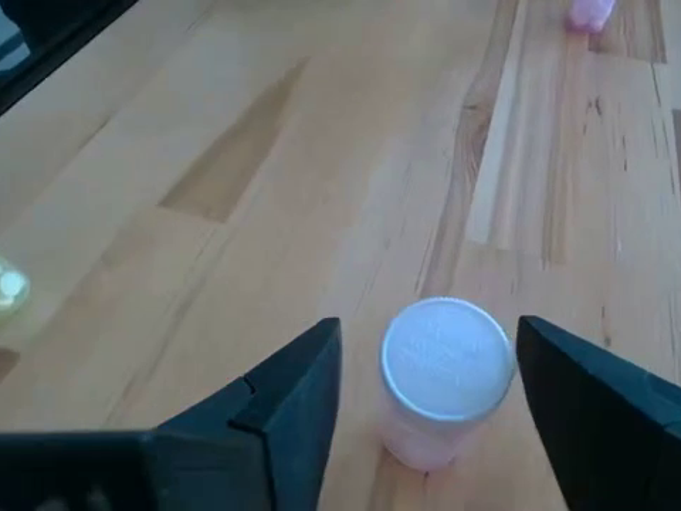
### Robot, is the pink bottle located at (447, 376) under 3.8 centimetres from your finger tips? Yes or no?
yes

